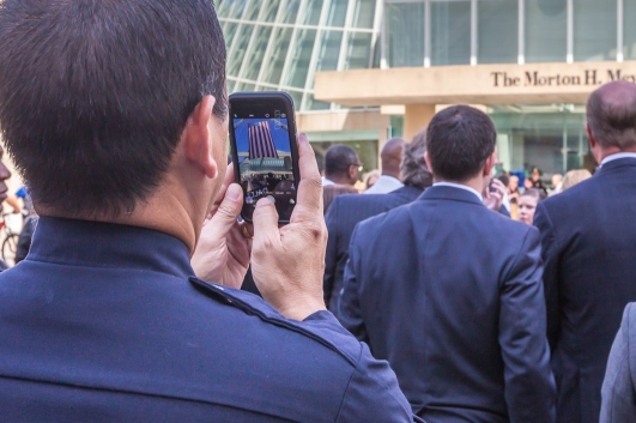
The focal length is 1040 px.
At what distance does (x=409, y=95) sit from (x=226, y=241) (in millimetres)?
24868

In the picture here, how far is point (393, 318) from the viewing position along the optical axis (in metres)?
4.31

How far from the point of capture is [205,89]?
4.45 feet

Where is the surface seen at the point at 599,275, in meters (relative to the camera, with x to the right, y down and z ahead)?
(1.18, 0.27, 4.39)

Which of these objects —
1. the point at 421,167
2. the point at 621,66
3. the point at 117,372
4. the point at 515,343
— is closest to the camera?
the point at 117,372

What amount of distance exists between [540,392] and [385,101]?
76.4 feet

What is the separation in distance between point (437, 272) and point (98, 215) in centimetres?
298

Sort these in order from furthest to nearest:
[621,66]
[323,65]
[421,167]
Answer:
[323,65]
[621,66]
[421,167]

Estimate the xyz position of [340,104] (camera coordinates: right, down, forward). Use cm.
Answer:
(65, -303, 2934)

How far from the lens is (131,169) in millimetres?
1305

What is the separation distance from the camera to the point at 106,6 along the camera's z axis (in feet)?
4.19

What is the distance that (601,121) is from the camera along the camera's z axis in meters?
4.48

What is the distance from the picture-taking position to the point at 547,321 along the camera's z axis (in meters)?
4.57

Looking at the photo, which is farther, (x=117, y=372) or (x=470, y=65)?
(x=470, y=65)

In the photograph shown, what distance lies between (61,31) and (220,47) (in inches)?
8.9

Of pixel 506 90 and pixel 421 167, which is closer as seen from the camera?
pixel 421 167

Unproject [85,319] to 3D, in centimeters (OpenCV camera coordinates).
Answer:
(-28, 13, 126)

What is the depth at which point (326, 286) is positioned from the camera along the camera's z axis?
6134 millimetres

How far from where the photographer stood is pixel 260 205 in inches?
68.5

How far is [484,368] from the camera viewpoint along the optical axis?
4.20 meters

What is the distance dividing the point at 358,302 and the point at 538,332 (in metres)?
0.80

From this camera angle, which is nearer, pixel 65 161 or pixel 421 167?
pixel 65 161

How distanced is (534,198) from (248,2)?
24.0 m
